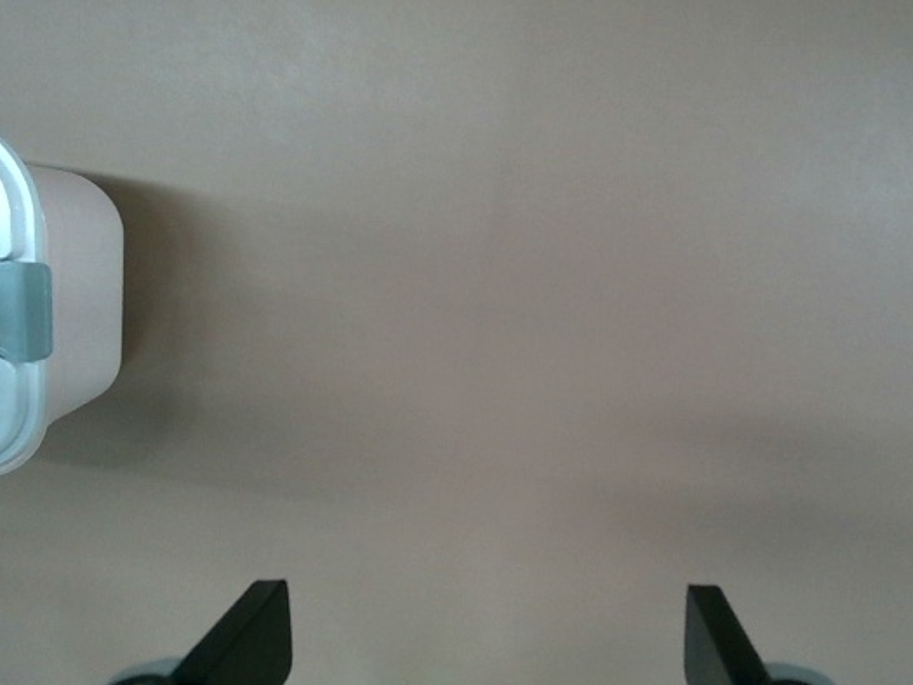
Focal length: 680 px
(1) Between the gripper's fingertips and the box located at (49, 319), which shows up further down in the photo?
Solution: The gripper's fingertips.
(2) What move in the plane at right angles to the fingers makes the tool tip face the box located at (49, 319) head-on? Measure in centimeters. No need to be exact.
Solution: Left by 31 centimeters; up by 5 centimeters.
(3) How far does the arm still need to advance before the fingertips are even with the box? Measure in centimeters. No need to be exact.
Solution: 28 centimeters.
